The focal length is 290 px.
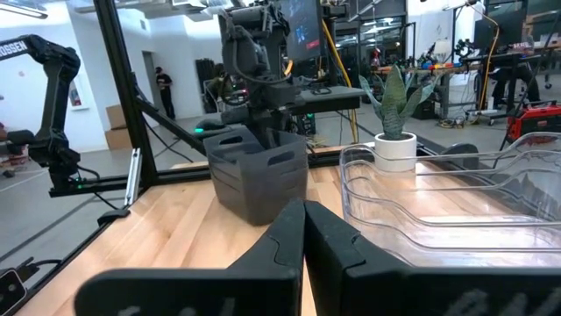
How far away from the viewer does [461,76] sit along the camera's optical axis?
3651 mm

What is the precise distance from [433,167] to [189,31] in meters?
5.240

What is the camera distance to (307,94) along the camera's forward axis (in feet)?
3.889

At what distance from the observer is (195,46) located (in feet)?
16.476

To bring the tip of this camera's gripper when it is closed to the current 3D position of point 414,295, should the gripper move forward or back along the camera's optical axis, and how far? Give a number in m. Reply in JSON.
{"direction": "back", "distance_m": 0.072}

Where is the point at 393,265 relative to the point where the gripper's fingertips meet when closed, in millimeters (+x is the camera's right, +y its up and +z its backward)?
(13, -3, 51)

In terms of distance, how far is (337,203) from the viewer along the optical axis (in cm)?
54.9

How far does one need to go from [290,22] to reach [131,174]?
919 mm

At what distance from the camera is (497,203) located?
0.484 metres

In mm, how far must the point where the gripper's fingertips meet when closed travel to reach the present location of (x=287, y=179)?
399

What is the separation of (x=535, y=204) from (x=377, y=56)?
466.4cm

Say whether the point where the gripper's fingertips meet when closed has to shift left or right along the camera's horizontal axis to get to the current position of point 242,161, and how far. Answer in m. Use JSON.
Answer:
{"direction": "left", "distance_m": 0.074}

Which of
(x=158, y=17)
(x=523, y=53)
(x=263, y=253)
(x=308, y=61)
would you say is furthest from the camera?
(x=158, y=17)

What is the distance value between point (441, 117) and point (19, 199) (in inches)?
204.35

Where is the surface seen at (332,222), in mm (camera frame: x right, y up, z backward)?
(15, -18, -82)

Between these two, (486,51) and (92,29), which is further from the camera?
(92,29)

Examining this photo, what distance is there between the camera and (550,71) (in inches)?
148.77

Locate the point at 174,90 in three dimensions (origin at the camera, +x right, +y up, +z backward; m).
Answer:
(-1.942, 1.263, -5.210)

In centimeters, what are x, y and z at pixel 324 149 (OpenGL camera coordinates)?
(13.4, 3.0, -85.8)

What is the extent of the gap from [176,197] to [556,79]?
5161 mm

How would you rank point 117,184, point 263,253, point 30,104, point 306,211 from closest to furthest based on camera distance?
point 263,253 → point 306,211 → point 117,184 → point 30,104

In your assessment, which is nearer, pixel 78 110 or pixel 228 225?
pixel 228 225

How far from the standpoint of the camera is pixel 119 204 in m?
0.684

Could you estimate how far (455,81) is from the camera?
3663 millimetres

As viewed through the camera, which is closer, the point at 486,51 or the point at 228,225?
the point at 228,225

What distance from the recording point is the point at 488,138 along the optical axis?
10.180 feet

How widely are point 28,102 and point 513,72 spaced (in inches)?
256.19
